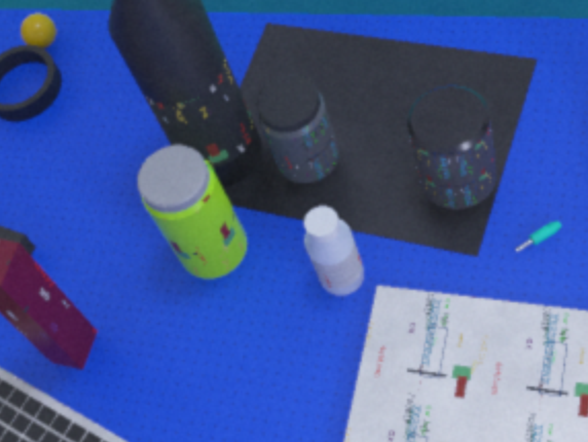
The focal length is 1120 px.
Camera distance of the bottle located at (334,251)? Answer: About 1017 mm.
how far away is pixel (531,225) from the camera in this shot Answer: The camera is 1081 mm from pixel (531,225).
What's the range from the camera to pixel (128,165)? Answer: It's about 1216 mm away.
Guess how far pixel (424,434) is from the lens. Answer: I'd say 989 mm.
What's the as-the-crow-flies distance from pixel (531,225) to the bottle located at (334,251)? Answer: Close to 200 mm.
